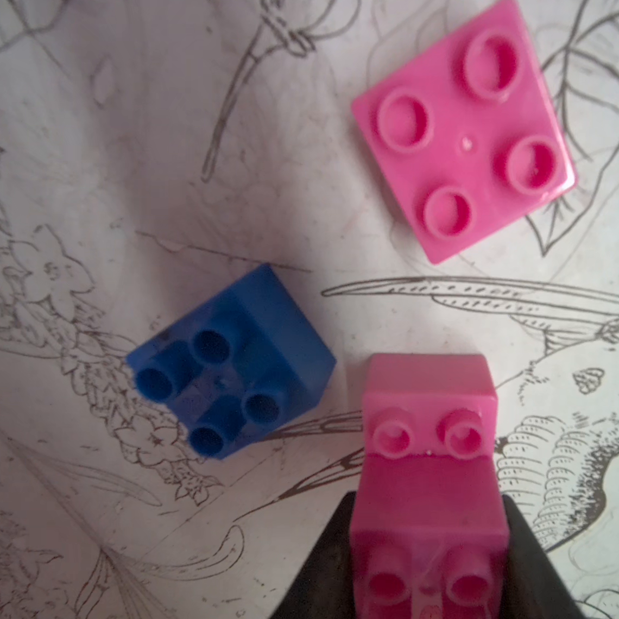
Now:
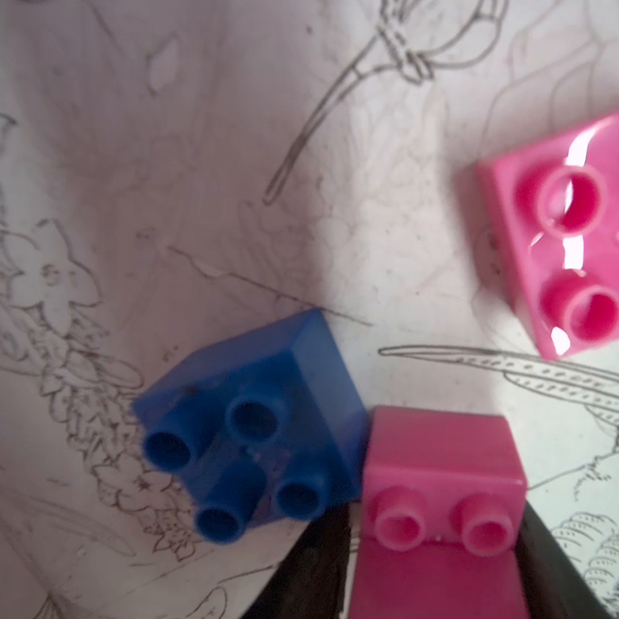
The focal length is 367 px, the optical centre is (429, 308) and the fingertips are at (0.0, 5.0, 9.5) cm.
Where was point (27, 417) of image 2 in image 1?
[56, 394]
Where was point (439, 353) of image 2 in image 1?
[371, 286]
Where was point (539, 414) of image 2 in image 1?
[472, 329]
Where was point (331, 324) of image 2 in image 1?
[279, 276]
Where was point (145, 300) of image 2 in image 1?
[127, 280]
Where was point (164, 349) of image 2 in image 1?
[149, 319]
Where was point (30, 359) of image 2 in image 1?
[49, 344]
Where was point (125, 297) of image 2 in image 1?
[111, 280]
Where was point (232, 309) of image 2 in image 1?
[196, 276]
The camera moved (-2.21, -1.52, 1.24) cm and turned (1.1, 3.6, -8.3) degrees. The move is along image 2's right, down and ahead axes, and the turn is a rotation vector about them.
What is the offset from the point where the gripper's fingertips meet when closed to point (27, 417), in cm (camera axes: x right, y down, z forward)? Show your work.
Same point in image 1: (56, 394)
Lens distortion: small
Corrected for the turn = (56, 394) rotated by (-1.1, -3.6, 8.3) degrees = (-6, 347)
Parallax in y = 347 - 417 = -70 px
Pixels from centre = 347 - 308 = 39 px
Depth = (focal length × move down - pixels from centre × move ahead) / parallax = (367 × (-1.52) - 39 × 1.24) / (-70) = (-557.84 - 48.36) / (-70) = -606.2 / (-70) = 8.7 cm
Right of the camera ≈ -9.5 cm
Down from the camera ≈ 2.4 cm
Offset = (right, down, depth) - fingertips = (-9.5, 2.4, 8.7) - (0.0, 5.0, 9.5) = (-9.5, -2.6, -0.8) cm
Would the fingertips close on that exact spot? no
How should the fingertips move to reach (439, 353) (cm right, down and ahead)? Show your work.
Same point in image 1: (371, 286)
Lens distortion: small
Corrected for the turn = (371, 286) rotated by (-1.1, -3.6, 8.3) degrees = (351, 283)
Parallax in x = 351 - 439 = -88 px
Pixels from centre = 351 - 429 = -78 px
Depth = (focal length × move right - pixels from centre × move ahead) / parallax = (367 × (-2.21) - (-78) × 1.24) / (-88) = (-811.07 - (-96.72)) / (-88) = -714.35 / (-88) = 8.1 cm
Right of the camera = (x - centre x) × depth / focal length = (439 - 429) × 8.1 / 367 = 0.2 cm
Down from the camera = (y - centre y) × depth / focal length = (353 - 308) × 8.1 / 367 = 1.0 cm
Offset = (right, down, depth) - fingertips = (0.2, 1.0, 8.1) - (0.0, 5.0, 9.5) = (0.2, -4.0, -1.4) cm
Would the fingertips close on that exact spot? no
